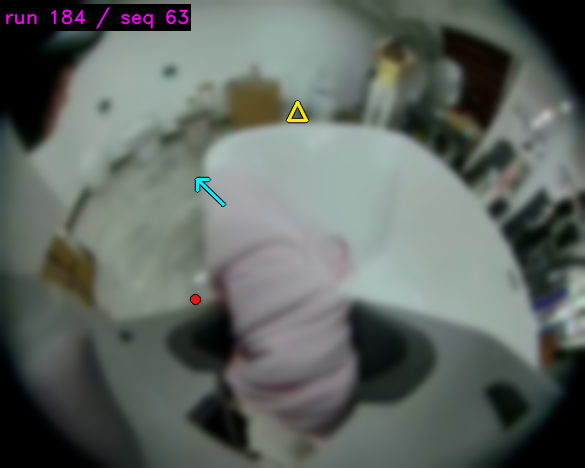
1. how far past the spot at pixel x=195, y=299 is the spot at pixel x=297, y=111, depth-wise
Just about 1.73m.
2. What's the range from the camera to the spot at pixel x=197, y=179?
That's 1.00m.
